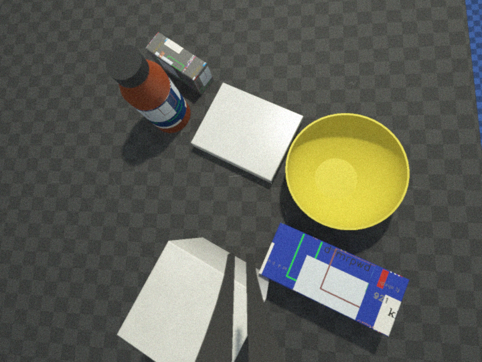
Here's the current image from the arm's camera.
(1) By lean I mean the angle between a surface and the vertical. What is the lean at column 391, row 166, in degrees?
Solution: 28
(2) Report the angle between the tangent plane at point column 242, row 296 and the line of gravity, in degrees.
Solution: 90
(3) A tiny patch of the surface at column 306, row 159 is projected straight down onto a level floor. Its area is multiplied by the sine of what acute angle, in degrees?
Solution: 49
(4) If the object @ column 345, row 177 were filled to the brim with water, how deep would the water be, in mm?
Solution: 42
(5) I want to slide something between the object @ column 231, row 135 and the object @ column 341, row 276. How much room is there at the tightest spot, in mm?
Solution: 42
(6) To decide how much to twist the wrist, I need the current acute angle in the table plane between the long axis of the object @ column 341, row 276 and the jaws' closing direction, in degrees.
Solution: 24
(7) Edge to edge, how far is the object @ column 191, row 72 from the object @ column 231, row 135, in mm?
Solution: 18
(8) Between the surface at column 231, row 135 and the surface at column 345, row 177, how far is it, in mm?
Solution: 123
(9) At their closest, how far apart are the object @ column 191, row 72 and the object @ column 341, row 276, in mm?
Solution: 167
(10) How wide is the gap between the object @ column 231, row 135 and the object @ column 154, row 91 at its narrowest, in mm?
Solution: 20
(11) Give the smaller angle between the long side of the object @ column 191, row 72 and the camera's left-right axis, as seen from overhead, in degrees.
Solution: 37
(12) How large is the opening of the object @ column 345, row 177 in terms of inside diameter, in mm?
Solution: 99
